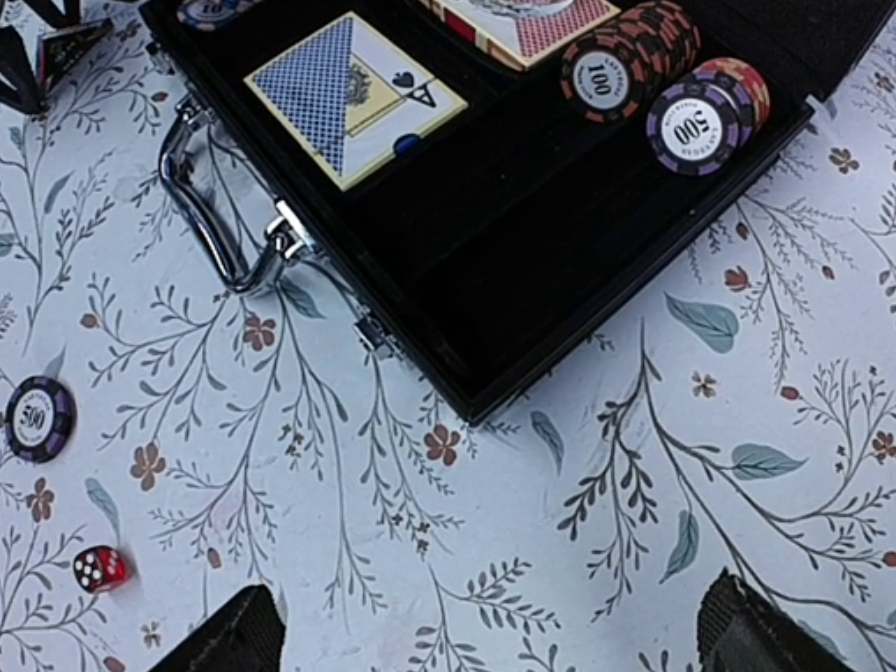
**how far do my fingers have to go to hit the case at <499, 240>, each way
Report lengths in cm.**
Right by 0.5 cm, up by 1.4 cm, forward by 15.6 cm

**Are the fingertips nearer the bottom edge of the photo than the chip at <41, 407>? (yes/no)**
Yes

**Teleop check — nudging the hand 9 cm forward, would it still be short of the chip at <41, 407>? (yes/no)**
Yes

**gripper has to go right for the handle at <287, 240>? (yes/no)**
No

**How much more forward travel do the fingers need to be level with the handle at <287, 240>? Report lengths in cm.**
About 14.9 cm

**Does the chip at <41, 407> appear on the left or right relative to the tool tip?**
Left

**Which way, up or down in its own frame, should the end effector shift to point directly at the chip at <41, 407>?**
Down

